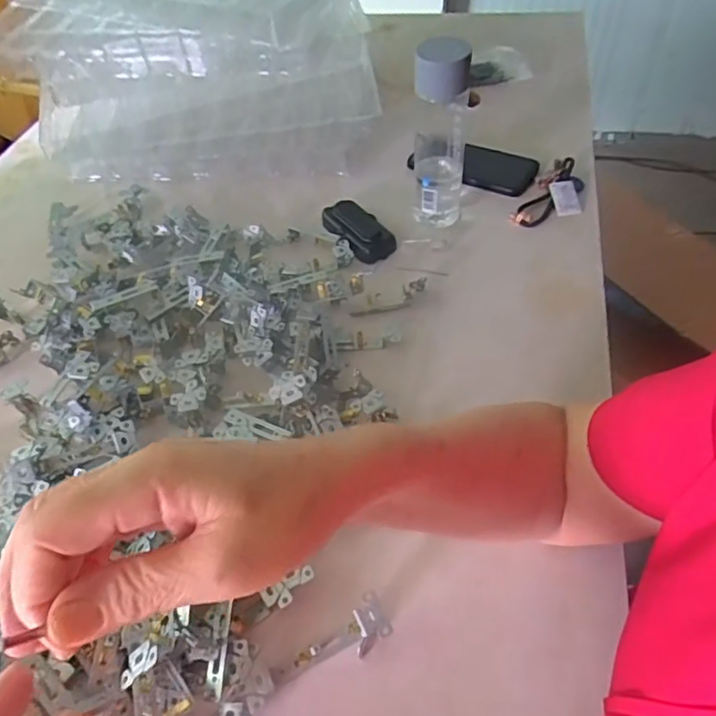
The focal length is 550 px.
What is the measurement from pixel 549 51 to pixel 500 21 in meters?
0.245

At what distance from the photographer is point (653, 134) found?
2.107 m

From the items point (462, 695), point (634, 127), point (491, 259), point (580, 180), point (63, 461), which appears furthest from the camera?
point (634, 127)

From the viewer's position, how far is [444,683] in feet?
1.254

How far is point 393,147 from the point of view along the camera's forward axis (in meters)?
0.773

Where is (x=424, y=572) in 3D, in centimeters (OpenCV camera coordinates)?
(5.2, 16.8, 43.4)

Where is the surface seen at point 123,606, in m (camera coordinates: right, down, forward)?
(-0.087, 0.092, 0.205)

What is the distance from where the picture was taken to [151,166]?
0.783m

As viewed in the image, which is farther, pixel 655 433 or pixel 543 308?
pixel 543 308

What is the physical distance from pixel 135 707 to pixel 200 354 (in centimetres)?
30.8

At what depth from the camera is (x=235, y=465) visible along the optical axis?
0.734 ft

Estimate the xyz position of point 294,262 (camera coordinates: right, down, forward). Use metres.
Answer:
(-0.076, -0.114, 0.661)

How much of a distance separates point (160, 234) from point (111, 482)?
57.4 cm

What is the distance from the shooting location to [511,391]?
559 millimetres

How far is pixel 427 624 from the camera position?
0.409 meters

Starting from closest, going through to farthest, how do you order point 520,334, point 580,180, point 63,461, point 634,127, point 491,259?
1. point 63,461
2. point 520,334
3. point 491,259
4. point 580,180
5. point 634,127

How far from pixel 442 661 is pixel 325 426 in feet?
0.675

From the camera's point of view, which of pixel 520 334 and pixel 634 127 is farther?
pixel 634 127

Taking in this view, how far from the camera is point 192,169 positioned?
787 millimetres

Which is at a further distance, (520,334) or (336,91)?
(336,91)

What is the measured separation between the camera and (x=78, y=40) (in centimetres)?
67.7

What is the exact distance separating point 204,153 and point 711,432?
699 mm

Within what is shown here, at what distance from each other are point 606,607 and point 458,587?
0.346 ft
